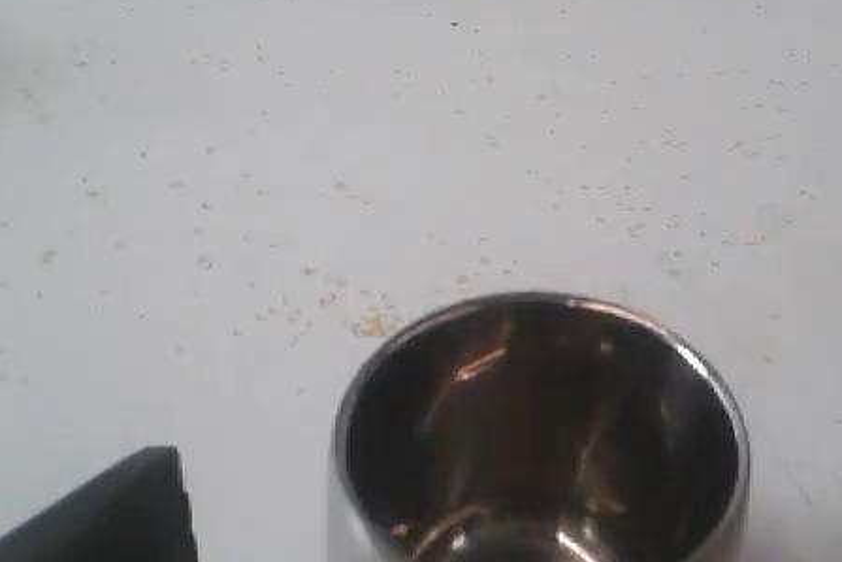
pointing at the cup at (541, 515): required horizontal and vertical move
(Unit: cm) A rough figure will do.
Adjust 0 centimetres to the left and 5 centimetres down.
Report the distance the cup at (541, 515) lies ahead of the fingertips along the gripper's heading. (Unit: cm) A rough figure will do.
It's 7 centimetres.
